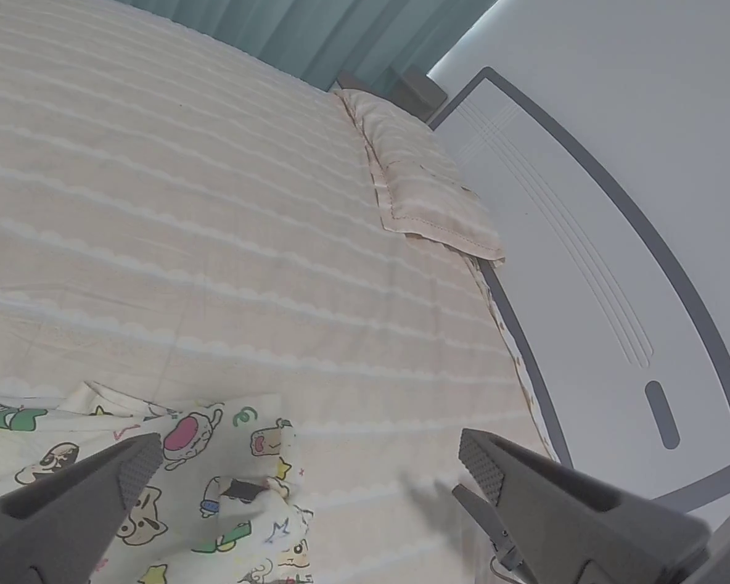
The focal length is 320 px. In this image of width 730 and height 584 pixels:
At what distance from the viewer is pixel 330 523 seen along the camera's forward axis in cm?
28.3

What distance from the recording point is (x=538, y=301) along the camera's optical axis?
2.754 ft

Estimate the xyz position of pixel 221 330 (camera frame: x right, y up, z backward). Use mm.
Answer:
(-152, -42, -316)

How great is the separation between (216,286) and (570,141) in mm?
1022

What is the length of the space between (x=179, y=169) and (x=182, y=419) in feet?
1.159

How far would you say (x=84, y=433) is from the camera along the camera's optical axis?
166mm

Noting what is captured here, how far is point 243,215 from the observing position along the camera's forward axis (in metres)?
0.424

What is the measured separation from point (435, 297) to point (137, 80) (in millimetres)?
729

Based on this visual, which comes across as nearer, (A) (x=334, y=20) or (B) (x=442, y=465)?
(B) (x=442, y=465)

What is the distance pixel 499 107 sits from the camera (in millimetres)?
1015

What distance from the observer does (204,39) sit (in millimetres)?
710

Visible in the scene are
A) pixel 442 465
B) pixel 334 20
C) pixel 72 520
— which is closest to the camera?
pixel 72 520

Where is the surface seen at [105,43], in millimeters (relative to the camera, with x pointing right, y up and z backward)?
(-520, 529, -416)

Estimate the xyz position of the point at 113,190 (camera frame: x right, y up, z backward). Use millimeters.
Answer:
(-298, 122, -298)

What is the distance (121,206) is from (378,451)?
0.429 meters

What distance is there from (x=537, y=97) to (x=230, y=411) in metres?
1.234

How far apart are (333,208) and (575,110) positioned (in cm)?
85.5

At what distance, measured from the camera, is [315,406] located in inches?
13.76

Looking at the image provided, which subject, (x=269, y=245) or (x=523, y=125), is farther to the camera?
(x=523, y=125)

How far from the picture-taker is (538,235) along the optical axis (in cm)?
86.6

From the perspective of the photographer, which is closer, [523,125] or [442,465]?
[442,465]

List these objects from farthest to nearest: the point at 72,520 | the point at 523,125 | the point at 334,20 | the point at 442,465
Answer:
the point at 334,20, the point at 523,125, the point at 442,465, the point at 72,520

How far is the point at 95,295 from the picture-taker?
236mm
